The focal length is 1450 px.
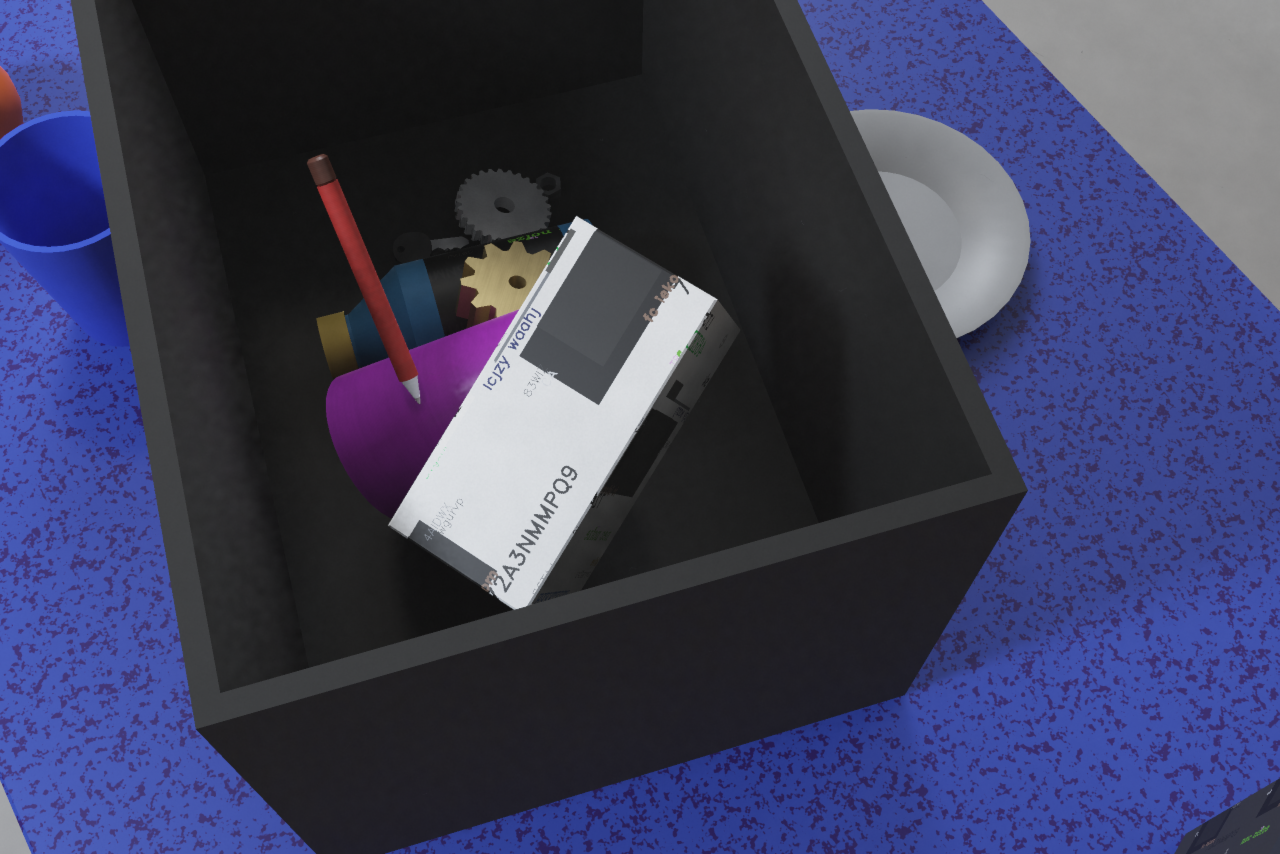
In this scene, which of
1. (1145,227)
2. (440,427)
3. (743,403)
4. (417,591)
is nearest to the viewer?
(440,427)

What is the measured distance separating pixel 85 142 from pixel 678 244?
0.292 m

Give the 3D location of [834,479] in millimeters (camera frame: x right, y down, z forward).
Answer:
(85, 23, 636)

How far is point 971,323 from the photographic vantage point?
72.0 cm

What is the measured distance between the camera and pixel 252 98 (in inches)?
28.78

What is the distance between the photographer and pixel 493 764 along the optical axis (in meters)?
0.543

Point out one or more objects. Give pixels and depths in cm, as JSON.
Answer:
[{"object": "box", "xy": [566, 421], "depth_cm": 50.7}, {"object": "pen", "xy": [364, 272], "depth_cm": 57.0}]

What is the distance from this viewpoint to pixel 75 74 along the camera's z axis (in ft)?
2.638

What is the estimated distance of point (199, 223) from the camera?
27.01 inches

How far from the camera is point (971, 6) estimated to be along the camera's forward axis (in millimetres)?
835

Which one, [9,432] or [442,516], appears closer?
[442,516]

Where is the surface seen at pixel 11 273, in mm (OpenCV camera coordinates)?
(-323, -79, 744)

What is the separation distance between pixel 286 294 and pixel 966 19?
1.356 ft

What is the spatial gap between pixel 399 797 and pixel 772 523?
0.226m

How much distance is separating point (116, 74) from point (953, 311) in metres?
0.405

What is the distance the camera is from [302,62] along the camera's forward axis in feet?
2.361

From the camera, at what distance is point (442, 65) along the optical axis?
0.752m

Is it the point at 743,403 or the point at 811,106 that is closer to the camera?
the point at 811,106
